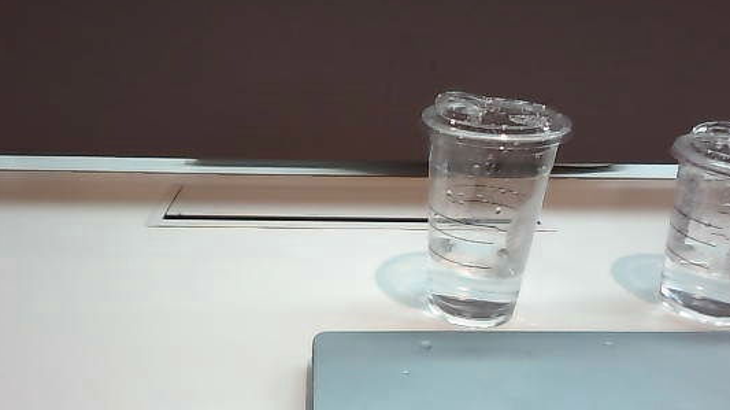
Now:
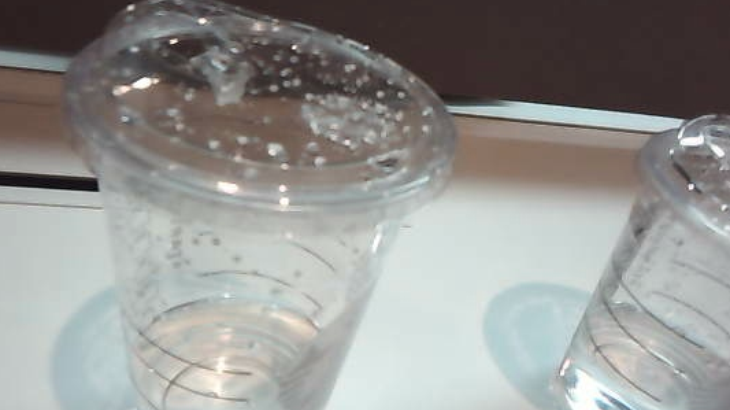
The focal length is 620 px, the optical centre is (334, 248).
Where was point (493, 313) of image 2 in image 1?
[616, 266]
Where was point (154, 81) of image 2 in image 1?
[448, 118]
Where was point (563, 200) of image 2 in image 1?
[664, 217]
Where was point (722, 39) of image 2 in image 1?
out of view
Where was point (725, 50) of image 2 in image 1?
out of view
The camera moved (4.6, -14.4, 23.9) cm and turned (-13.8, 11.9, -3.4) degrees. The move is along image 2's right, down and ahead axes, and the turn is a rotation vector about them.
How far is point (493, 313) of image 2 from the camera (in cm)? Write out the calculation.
Match in image 1: (616, 266)
Lens distortion: small
Corrected for the turn = (616, 266) rotated by (13.8, -11.9, 3.4) degrees = (478, 131)
Disparity in y = 131 - 313 = -182 px
Pixels from centre = 131 - 248 = -117 px
Depth = (focal length * move down - pixels from centre * move ahead) / disparity = (620 * (-14.4) - (-117) * 23.9) / (-182) = (-8928 - (-2796.3)) / (-182) = -6131.7 / (-182) = 33.7 cm
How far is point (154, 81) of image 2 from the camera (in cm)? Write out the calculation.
Match in image 1: (448, 118)
Lens distortion: small
Corrected for the turn = (448, 118) rotated by (13.8, -11.9, 3.4) degrees = (334, -42)
Disparity in x = 334 - 154 = 180 px
Pixels from centre = 334 - 334 = 0 px
Depth = (focal length * move right - pixels from centre * move ahead) / disparity = (620 * 4.6 - 0 * 23.9) / 180 = (2852 - 0) / 180 = 2852 / 180 = 15.8 cm
